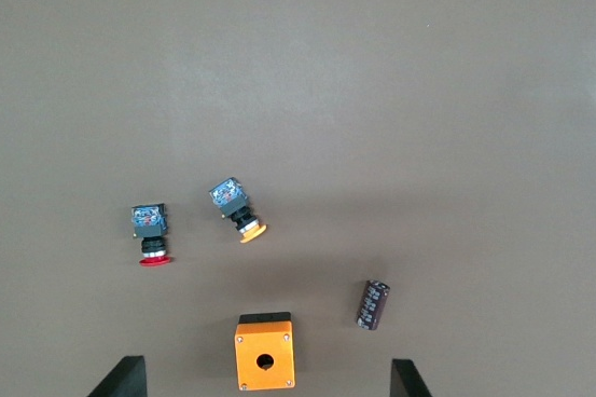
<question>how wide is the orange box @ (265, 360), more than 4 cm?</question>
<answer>Yes.</answer>
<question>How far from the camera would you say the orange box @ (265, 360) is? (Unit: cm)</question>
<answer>55.7 cm.</answer>
